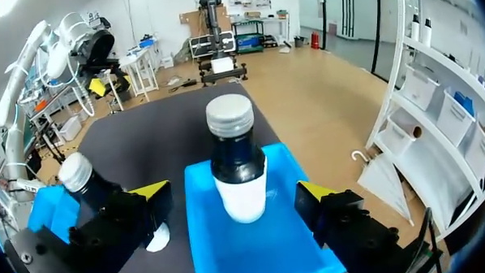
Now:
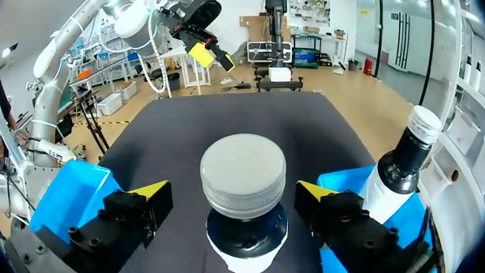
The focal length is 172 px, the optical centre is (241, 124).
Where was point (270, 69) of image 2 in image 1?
[212, 61]
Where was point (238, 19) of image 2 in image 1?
[178, 18]
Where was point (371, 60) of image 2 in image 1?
[317, 34]
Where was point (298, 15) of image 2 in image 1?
[238, 2]
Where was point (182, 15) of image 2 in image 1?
[85, 54]
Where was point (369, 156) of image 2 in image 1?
[273, 136]
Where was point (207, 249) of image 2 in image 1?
hidden
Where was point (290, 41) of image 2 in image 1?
[231, 29]
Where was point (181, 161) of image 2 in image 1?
[110, 170]
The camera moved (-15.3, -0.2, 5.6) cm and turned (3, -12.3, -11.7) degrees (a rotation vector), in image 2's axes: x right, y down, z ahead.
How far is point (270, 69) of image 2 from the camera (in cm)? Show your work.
Same point in image 1: (212, 61)
Lens distortion: small
Corrected for the turn = (212, 61) rotated by (-3, 12.3, 11.7) degrees = (261, 71)
Parallax in x = 261 − 270 = -9 px, too small to triangulate
Depth by eye ≈ 232.3 cm
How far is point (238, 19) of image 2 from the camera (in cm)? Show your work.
Same point in image 1: (178, 18)
Lens distortion: too large to triangulate
Depth by eye ≈ 351.3 cm
